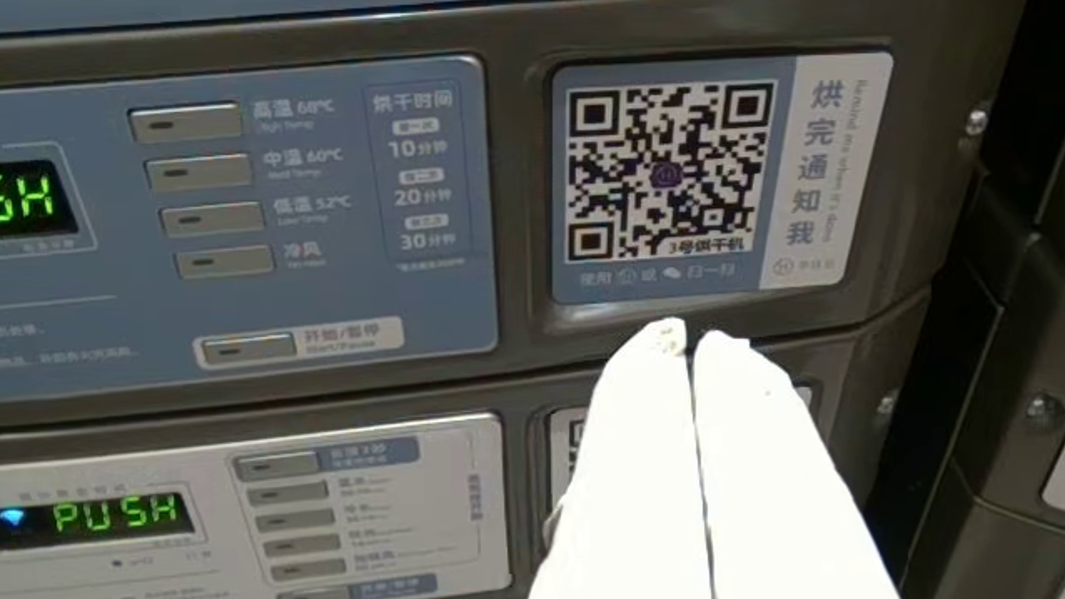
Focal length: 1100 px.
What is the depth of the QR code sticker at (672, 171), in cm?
34.6
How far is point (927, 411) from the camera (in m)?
0.534
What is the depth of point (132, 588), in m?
0.425
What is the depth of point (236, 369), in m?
0.353
